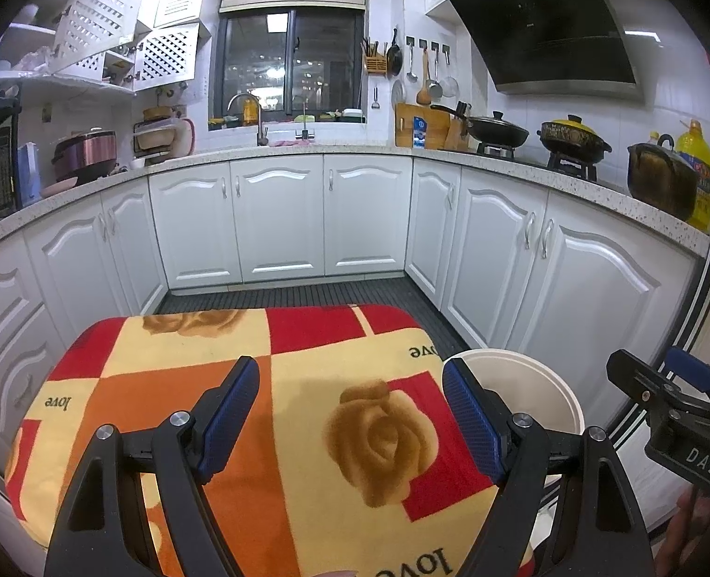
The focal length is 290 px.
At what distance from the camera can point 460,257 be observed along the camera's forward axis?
107.1 centimetres

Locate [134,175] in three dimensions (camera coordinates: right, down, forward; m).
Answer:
(-0.977, -0.507, 0.915)

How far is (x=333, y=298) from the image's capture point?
1.45m

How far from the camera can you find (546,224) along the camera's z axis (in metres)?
0.61

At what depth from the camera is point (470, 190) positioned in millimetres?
935

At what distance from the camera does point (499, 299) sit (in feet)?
2.82

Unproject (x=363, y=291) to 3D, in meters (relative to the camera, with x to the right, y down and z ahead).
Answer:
(0.046, 0.018, 1.521)

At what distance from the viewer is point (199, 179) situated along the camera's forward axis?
1.16 metres

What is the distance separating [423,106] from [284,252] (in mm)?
1209

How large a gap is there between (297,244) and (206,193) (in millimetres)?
545

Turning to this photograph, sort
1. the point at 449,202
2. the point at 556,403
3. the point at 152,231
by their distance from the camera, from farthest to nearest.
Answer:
the point at 152,231, the point at 449,202, the point at 556,403

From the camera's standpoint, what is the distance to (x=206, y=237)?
1.31 metres

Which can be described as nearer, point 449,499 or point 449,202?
point 449,499

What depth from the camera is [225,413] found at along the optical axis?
0.256 feet

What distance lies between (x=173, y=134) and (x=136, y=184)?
632 mm

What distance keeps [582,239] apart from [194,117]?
208.0cm

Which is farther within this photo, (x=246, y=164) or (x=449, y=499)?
(x=246, y=164)

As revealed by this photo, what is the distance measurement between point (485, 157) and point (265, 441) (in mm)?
936

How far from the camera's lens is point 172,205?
117.7cm

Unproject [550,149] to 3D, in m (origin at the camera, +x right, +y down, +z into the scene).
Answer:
(0.677, -0.480, 0.732)

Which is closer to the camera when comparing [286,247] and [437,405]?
[437,405]

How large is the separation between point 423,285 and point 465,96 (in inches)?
48.69

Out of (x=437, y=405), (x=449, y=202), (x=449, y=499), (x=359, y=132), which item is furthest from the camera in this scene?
(x=359, y=132)
